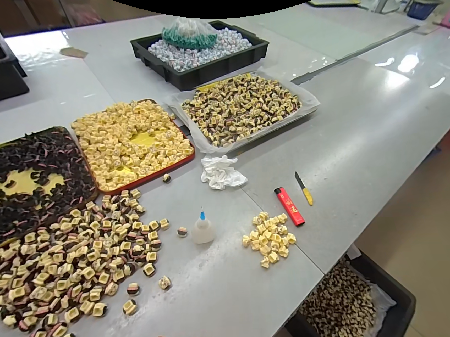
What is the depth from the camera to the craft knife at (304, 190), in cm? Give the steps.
Opposite edges: (295, 171), (312, 205)
Real size across the view ≈ 7.7 cm
Size in the image = √((312 - 295)² + (205 - 171)²) = 38 px
Focal length ≈ 200 px
Depth = focal length · real size / size in the image = 200 · 7.7 / 38 = 40.5 cm
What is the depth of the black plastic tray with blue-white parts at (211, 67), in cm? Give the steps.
Opposite edges: (150, 68), (267, 41)
Real size across the view ≈ 42.1 cm
Size in the image = √((267 - 150)² + (68 - 41)²) = 120 px
Depth = focal length · real size / size in the image = 200 · 42.1 / 120 = 70.2 cm
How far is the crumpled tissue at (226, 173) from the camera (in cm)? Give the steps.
Opposite edges: (200, 178), (247, 178)
Real size across the view ≈ 9.4 cm
Size in the image = 247 - 200 = 47 px
Depth = focal length · real size / size in the image = 200 · 9.4 / 47 = 40.0 cm
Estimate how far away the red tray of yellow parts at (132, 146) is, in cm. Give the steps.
Opposite edges: (86, 163), (176, 124)
Real size across the view ≈ 21.7 cm
Size in the image = √((176 - 86)² + (163 - 124)²) = 98 px
Depth = focal length · real size / size in the image = 200 · 21.7 / 98 = 44.3 cm
